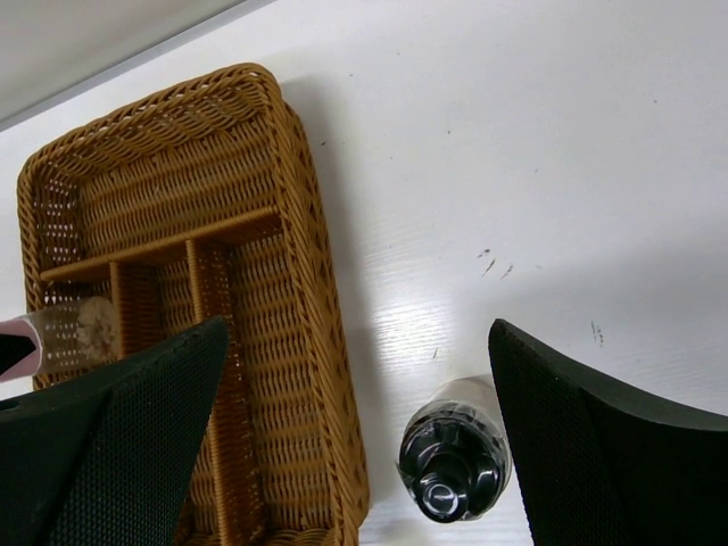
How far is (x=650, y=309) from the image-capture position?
30.9 centimetres

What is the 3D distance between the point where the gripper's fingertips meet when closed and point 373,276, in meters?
0.226

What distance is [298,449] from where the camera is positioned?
37.2cm

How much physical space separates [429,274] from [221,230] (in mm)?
170

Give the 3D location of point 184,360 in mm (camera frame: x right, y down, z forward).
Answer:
(-50, 24, 116)

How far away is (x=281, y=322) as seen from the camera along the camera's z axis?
1.275 ft

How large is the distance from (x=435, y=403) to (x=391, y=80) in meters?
0.271

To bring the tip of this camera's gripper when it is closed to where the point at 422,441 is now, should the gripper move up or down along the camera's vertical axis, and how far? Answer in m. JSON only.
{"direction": "down", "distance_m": 0.074}

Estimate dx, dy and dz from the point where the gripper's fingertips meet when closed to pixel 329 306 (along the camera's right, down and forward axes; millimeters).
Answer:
(-30, 10, 210)

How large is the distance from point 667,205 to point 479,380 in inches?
7.21

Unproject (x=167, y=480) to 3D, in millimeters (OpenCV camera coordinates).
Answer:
(-50, 51, 107)

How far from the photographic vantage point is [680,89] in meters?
0.314

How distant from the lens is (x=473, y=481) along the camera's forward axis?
222 mm

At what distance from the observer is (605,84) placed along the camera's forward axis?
1.082ft

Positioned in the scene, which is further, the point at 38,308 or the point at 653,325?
the point at 38,308

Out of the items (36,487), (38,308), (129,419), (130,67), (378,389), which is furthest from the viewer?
(130,67)

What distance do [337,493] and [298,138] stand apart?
281 mm

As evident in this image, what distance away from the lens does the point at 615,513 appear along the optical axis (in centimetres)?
7.1

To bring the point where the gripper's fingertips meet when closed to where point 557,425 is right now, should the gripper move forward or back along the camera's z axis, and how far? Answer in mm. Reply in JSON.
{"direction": "back", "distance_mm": 58}

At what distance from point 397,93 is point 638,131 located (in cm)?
18.9

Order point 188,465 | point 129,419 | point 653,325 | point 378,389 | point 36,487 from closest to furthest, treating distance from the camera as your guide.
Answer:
point 36,487 → point 129,419 → point 188,465 → point 653,325 → point 378,389

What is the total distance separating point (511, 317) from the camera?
0.338 m

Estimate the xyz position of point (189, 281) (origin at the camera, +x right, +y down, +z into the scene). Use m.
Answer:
(-0.175, 0.011, 0.423)

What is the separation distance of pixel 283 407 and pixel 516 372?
301mm

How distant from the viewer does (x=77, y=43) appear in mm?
470

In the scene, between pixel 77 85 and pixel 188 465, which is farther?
pixel 77 85

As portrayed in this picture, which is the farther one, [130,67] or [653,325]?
[130,67]
